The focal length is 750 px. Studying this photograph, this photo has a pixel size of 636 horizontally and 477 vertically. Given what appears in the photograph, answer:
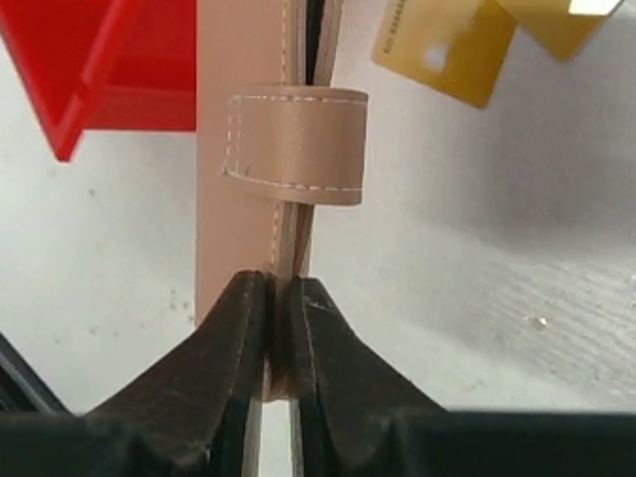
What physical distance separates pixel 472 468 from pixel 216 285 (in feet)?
0.463

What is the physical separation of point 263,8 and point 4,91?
1.388ft

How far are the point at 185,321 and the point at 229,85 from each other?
225 mm

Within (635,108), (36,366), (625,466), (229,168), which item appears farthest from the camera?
(36,366)

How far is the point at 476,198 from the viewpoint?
0.245 metres

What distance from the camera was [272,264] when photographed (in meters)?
0.144

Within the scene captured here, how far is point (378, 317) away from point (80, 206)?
0.769ft

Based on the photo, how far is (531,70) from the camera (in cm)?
22.7

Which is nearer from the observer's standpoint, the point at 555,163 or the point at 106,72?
the point at 555,163

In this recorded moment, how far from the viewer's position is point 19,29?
0.315m

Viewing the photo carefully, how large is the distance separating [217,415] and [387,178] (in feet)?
0.655

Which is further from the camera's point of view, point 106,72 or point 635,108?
point 106,72

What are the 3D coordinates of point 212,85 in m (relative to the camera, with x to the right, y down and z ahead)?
(-0.025, -0.036, 0.170)

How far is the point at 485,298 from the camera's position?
24.5 cm

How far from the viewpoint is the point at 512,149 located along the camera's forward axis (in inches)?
9.21

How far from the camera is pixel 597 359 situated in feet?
0.723

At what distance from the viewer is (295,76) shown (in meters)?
0.138

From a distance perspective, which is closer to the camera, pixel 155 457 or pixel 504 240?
pixel 155 457

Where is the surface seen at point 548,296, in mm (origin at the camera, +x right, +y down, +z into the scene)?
(70, 18, 230)

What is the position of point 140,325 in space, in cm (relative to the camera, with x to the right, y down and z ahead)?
(-9.6, 4.6, 39.9)

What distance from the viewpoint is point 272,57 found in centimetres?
14.2

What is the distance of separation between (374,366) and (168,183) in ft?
0.954

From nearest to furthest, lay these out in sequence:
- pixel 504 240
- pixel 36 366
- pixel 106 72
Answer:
pixel 504 240 < pixel 106 72 < pixel 36 366
